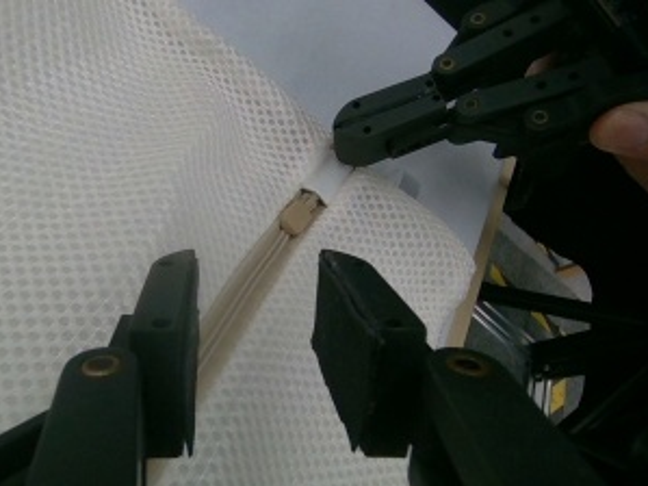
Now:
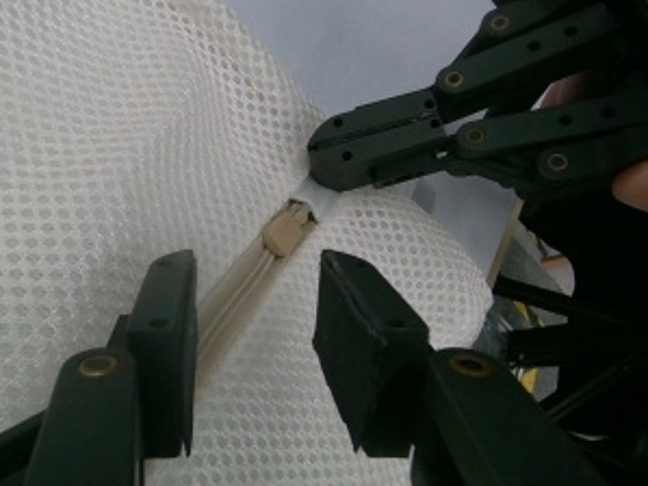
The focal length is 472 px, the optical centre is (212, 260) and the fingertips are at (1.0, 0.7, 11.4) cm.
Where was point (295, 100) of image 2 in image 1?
[298, 114]
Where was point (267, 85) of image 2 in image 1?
[275, 104]
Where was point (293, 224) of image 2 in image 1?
[304, 210]
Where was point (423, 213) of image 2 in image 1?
[411, 198]
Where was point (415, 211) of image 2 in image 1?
[403, 196]
